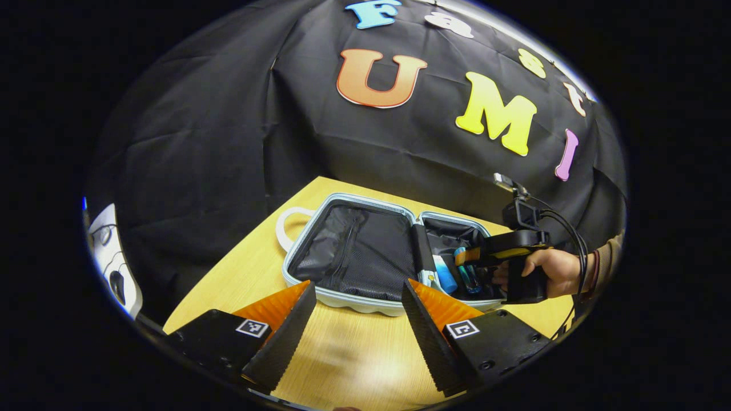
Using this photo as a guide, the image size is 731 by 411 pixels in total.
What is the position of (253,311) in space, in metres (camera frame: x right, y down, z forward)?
(-0.067, 0.071, 0.080)

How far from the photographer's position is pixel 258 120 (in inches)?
21.08

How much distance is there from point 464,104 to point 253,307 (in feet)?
2.447

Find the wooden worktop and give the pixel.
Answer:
[343, 353]

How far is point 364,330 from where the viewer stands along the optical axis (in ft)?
0.696

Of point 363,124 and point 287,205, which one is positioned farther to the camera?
point 363,124

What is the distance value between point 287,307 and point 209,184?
0.724 metres

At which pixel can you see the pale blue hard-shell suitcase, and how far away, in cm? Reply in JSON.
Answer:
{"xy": [365, 305], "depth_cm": 21.5}

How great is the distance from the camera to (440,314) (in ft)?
0.277

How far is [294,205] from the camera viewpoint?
1.544ft

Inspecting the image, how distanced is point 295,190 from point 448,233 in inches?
24.74

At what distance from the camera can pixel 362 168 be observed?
2.146ft

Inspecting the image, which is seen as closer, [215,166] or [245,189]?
[215,166]

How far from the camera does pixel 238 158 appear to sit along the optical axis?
561 millimetres

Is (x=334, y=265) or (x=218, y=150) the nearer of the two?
(x=334, y=265)

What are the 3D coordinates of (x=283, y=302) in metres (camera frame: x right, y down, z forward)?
(-0.053, 0.070, 0.098)

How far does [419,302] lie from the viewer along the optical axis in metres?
0.102

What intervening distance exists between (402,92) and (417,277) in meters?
0.622

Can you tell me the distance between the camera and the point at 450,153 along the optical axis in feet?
1.842
